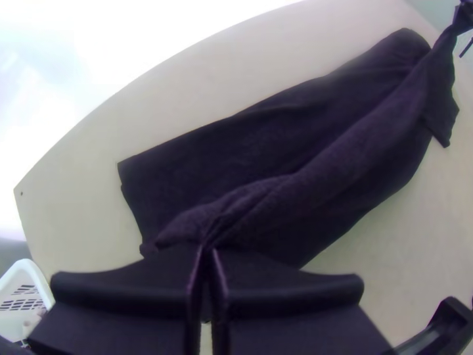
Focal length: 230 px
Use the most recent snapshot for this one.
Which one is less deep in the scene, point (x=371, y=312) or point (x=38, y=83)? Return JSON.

{"estimate": "point (x=371, y=312)"}

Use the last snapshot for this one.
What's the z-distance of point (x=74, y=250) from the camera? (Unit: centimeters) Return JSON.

{"estimate_cm": 23.7}

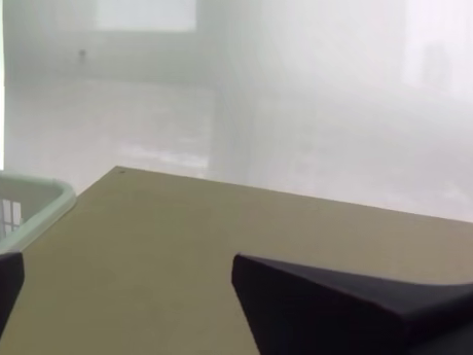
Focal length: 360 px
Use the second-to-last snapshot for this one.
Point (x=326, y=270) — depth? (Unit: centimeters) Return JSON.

{"estimate_cm": 23.7}

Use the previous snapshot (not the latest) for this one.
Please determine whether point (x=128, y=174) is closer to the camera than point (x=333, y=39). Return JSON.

{"estimate": true}

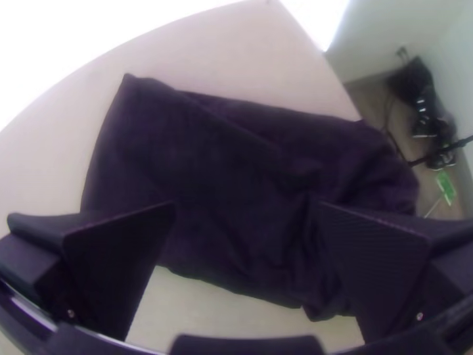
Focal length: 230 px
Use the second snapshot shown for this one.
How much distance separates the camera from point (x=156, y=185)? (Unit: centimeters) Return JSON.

{"estimate_cm": 53.7}

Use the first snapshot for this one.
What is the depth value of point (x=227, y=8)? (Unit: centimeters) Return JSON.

{"estimate_cm": 41.3}

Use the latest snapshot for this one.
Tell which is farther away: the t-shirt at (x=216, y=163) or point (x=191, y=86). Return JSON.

{"estimate": "point (x=191, y=86)"}

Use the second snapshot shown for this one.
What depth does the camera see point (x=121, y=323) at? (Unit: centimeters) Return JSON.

{"estimate_cm": 25.6}

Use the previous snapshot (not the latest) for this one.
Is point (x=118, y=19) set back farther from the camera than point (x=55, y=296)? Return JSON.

{"estimate": true}

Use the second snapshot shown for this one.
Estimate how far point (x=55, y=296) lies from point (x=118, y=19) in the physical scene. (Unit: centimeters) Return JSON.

{"estimate_cm": 55.4}

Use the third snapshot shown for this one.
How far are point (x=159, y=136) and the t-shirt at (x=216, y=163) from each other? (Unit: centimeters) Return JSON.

{"estimate_cm": 5.9}

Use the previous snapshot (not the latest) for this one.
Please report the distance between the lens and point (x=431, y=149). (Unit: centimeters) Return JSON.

{"estimate_cm": 65.6}

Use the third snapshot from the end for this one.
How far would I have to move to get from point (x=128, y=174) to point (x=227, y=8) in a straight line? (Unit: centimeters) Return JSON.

{"estimate_cm": 43.3}

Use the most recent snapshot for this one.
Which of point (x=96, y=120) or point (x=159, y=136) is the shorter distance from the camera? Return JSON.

{"estimate": "point (x=159, y=136)"}

